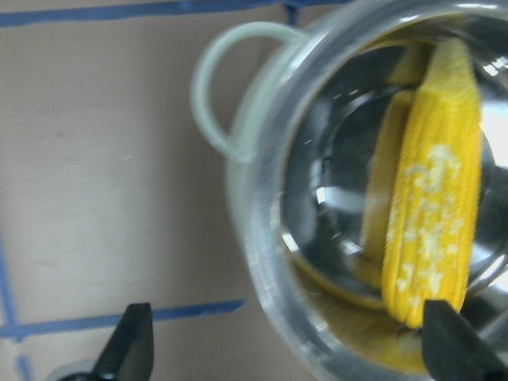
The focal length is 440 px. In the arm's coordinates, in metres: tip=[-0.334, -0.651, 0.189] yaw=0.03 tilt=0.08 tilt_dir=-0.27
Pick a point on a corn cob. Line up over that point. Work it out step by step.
Corn cob: pixel (434, 201)
Where the gripper would land: (263, 248)
Gap right in the picture ≈ 0.115 m
Gap up in the picture ≈ 0.010 m
Picture right, in the arm's axes = (cos(yaw), sin(yaw)) = (cos(0.03), sin(0.03)) = (1.000, 0.030)
Picture up, in the arm's axes = (-sin(yaw), cos(yaw)) = (-0.030, 1.000)
Move = gap right · picture right + gap up · picture up = 0.115 · (1.000, 0.030) + 0.010 · (-0.030, 1.000) = (0.115, 0.013) m
Target = tip + move = (-0.334, -0.651) + (0.115, 0.013) = (-0.219, -0.638) m
Length of the move = √(0.115² + 0.013²) = 0.116 m
Lined up already (within 0.02 m)? 0.116 ≥ 0.02, so no
